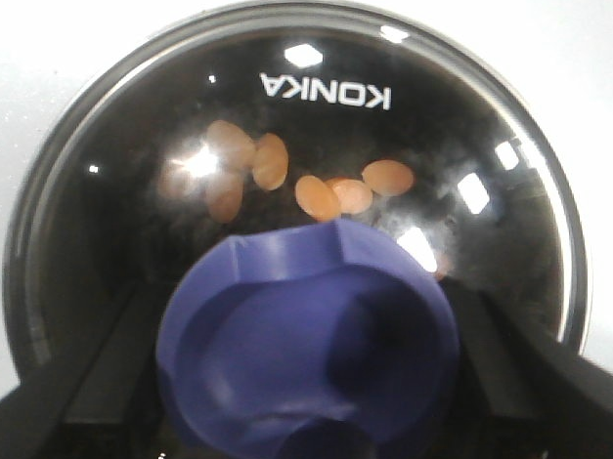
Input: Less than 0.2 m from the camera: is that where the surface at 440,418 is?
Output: Yes
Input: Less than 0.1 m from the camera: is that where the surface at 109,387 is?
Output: Yes
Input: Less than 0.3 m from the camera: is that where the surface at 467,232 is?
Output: Yes
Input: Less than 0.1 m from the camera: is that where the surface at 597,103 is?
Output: No
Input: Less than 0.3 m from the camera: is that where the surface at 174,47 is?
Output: Yes
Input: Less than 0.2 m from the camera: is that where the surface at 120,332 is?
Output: Yes
